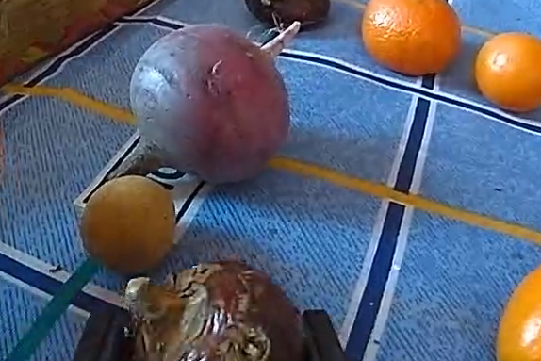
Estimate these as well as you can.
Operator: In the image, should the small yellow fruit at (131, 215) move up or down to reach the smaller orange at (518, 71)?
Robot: Up.
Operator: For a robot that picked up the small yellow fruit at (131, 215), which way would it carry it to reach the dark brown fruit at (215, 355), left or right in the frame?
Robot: Right.
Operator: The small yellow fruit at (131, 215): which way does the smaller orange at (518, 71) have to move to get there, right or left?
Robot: Left.
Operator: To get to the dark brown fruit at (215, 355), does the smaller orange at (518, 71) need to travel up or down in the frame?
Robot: Down.
